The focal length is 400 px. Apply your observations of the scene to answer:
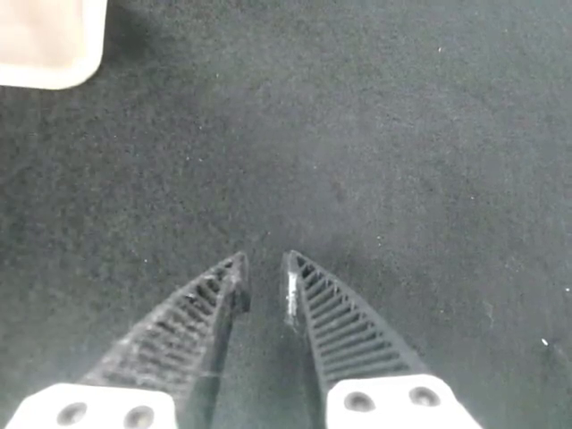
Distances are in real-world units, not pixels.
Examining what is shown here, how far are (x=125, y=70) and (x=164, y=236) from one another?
0.07 meters

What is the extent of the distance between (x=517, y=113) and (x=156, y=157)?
18.1 centimetres

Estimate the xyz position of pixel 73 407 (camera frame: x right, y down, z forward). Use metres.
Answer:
(-0.037, 0.035, 0.072)

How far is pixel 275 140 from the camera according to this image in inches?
7.00

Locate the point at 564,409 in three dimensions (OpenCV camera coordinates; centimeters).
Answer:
(12.3, 8.8, 17.5)

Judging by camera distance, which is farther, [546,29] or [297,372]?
[546,29]

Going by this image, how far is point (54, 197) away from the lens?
153 millimetres

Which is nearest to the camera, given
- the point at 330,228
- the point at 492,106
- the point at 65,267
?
the point at 65,267

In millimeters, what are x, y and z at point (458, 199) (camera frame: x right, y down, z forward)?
(83, -4, 190)

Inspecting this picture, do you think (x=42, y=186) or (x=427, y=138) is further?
(x=427, y=138)

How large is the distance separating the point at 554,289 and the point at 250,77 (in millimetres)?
171

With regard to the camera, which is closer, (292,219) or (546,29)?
(292,219)

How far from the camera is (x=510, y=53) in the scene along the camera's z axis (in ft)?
0.72

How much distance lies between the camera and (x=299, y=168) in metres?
0.18

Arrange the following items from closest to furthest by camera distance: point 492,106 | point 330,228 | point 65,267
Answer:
point 65,267
point 330,228
point 492,106

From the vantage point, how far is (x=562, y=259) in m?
0.19

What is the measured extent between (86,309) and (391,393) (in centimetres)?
11.3

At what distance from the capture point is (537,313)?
0.18 metres

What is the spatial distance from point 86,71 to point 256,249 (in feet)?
0.32

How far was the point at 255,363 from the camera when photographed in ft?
0.50

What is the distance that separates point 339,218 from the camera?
17.5 cm

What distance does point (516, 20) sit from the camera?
228 mm
